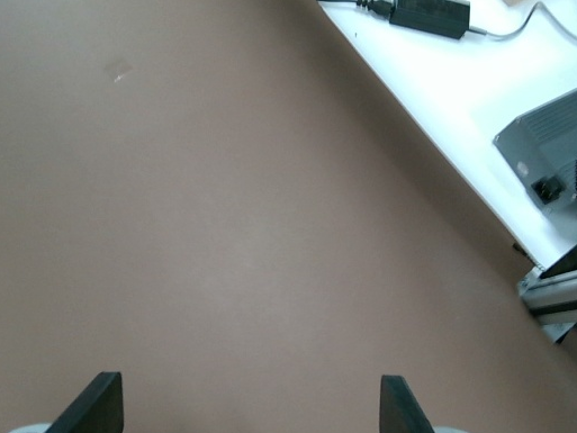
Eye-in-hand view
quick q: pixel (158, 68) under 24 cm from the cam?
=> Nope.
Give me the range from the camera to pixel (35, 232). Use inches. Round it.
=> 18
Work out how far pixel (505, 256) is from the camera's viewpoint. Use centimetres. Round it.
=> 51
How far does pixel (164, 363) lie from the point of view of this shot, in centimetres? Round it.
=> 43
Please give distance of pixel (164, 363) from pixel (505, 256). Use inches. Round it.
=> 16
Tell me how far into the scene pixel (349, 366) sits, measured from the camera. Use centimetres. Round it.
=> 45
